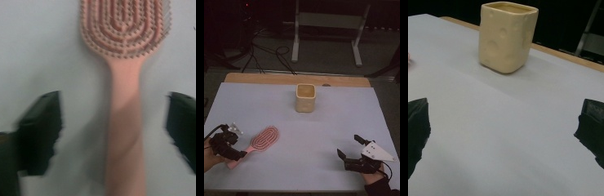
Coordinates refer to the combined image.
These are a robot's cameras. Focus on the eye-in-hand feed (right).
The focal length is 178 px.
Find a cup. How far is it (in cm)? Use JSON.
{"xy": [507, 36], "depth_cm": 29.2}
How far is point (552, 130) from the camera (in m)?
0.235
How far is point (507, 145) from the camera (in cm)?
20.9
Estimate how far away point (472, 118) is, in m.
0.241
